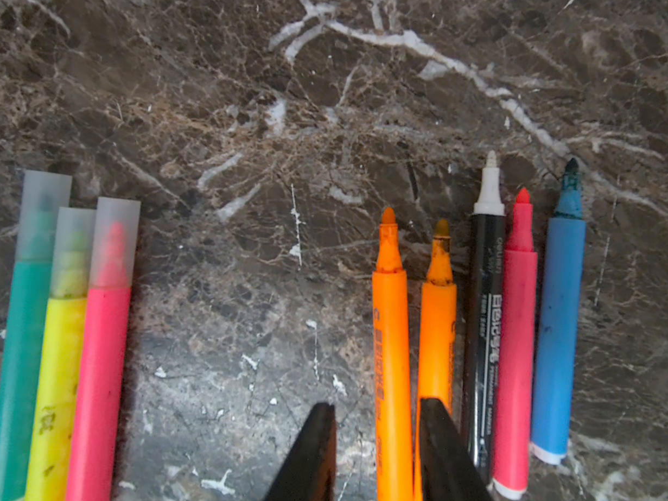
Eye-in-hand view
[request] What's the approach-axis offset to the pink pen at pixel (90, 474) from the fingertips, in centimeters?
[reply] 2.6
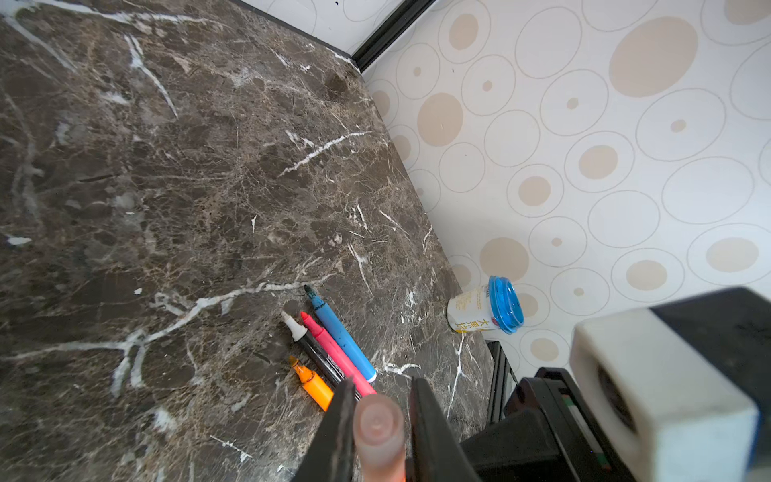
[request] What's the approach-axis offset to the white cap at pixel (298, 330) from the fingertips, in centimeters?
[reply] 12.1
